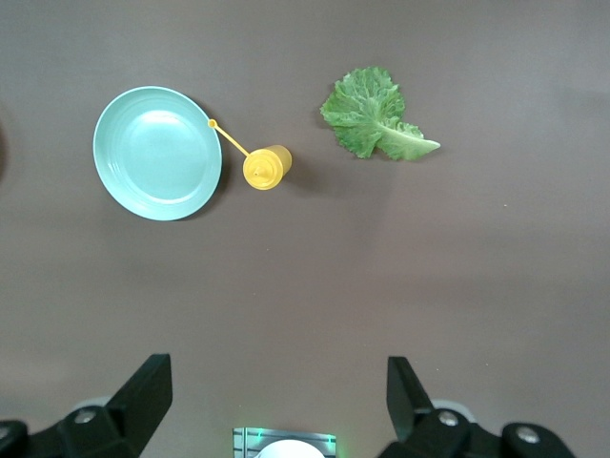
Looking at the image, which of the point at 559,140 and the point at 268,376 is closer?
the point at 559,140

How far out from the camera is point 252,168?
16.65 inches

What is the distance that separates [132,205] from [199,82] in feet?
0.710

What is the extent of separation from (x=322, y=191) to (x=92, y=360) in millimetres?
529

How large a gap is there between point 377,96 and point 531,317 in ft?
1.444

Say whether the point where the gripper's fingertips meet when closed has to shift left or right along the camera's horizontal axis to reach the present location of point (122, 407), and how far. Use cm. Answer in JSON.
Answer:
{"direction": "left", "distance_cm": 4.6}

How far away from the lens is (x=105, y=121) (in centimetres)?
54.7

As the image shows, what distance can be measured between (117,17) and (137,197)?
0.863 feet

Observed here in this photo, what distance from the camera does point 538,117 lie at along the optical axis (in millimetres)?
533

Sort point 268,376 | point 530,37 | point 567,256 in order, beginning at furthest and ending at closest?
point 268,376, point 567,256, point 530,37

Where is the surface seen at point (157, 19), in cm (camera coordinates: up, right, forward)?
(30.5, -21.6, 52.9)

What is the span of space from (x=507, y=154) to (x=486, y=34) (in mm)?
171

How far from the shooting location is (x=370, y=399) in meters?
0.666

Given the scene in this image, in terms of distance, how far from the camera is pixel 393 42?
1.705 ft

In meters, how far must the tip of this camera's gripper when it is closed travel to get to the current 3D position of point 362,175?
0.441

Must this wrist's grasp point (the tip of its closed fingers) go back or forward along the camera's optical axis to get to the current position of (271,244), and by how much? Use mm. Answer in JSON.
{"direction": "forward", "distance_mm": 440}

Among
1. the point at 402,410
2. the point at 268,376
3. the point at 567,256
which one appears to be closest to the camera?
the point at 402,410

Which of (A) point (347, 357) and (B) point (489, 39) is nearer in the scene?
(B) point (489, 39)

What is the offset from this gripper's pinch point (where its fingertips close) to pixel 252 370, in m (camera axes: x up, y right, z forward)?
(-0.193, -0.089, 0.501)

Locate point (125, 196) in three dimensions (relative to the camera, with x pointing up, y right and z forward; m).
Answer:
(0.054, -0.286, 0.578)

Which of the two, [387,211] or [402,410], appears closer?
[402,410]

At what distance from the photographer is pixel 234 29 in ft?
1.727

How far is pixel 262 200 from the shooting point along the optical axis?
1.928ft

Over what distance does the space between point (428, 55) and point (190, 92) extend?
0.352 metres

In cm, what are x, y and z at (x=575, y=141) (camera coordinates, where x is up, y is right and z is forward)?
(13.1, 39.5, 53.8)

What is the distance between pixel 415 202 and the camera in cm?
57.4

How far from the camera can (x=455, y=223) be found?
1.898ft
